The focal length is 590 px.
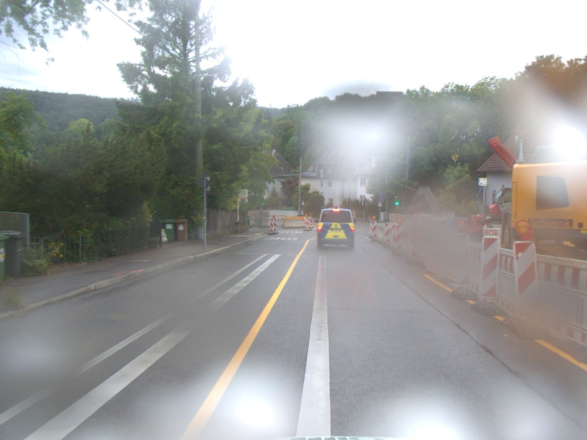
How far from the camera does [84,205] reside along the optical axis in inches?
732

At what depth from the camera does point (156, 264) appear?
17356mm

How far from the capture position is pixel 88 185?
59.2 feet

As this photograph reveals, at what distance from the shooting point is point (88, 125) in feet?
58.6

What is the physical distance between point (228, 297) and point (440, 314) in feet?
13.2

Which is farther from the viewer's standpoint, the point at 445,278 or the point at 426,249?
the point at 426,249

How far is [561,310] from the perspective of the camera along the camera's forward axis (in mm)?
7983

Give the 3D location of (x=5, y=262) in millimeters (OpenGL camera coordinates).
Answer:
(-6522, -924, -13613)

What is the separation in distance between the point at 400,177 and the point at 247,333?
2608 inches

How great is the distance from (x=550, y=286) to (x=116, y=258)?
14655 millimetres

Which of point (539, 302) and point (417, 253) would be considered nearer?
point (539, 302)

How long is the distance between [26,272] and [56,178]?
14.8ft

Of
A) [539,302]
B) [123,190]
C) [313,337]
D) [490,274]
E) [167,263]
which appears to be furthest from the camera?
[123,190]

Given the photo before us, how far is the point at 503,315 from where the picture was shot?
33.0ft

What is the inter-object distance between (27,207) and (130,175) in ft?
10.7

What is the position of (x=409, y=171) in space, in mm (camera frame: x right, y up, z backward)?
(15455, 6156, -78673)

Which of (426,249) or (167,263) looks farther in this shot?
(426,249)

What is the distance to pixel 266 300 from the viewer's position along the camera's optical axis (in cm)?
1130

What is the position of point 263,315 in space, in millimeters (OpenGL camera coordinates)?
(-482, -1442, -9438)

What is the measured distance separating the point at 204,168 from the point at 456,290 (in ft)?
68.1

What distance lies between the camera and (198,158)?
1230 inches

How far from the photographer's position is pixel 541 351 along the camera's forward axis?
7.73 metres

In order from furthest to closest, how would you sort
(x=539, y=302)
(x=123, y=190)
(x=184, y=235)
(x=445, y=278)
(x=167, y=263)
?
(x=184, y=235)
(x=123, y=190)
(x=167, y=263)
(x=445, y=278)
(x=539, y=302)
